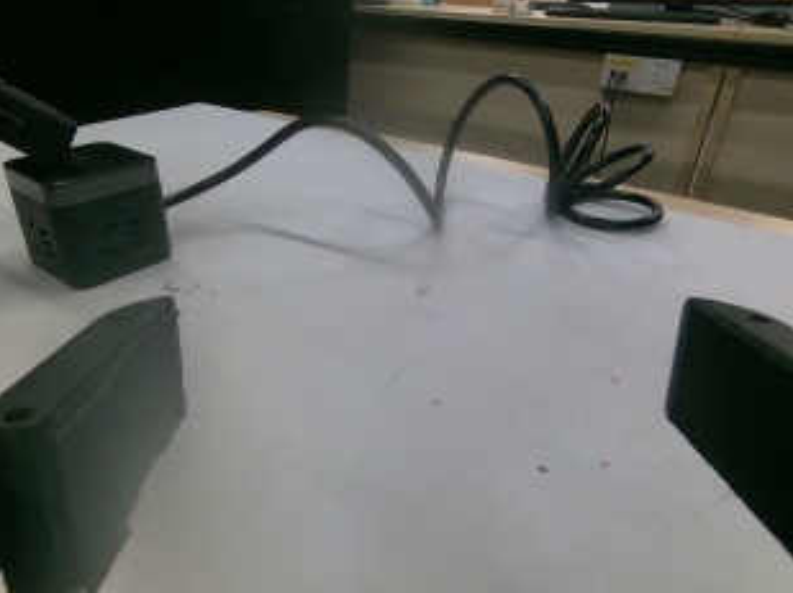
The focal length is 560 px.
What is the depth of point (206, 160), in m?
0.48
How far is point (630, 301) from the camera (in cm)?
28.3
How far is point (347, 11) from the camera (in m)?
1.36
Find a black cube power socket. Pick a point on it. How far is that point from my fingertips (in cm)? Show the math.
Where the fingertips would meet: at (417, 317), depth ≈ 11.2 cm
Black cube power socket: at (85, 196), depth ≈ 26.7 cm
Forward = object depth - fingertip depth = 26.7 - 11.2 = 15.5 cm
Right of the fingertips ≈ -14.7 cm
Down from the fingertips ≈ -4.9 cm
Total distance = sqrt(forward^2 + right^2 + down^2) = sqrt(15.5^2 + (-14.7)^2 + (-4.9)^2) = 21.9 cm
